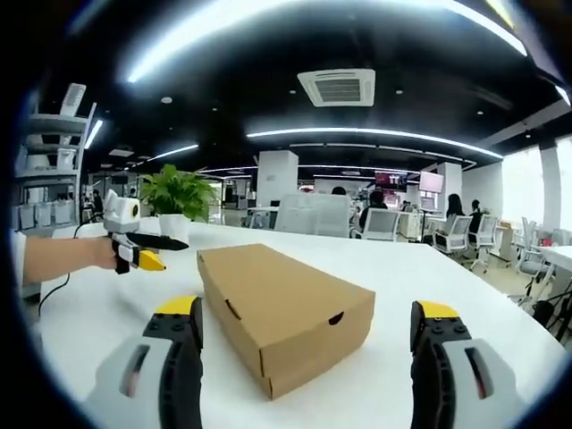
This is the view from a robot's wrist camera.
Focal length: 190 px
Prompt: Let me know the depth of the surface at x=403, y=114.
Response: 266 cm

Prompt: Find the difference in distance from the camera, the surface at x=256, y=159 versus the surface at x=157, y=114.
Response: 252 cm

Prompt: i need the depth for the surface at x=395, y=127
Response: 322 cm

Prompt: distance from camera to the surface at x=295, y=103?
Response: 273 cm

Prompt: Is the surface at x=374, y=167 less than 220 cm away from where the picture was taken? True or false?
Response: false

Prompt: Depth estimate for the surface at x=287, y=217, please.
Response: 118 cm

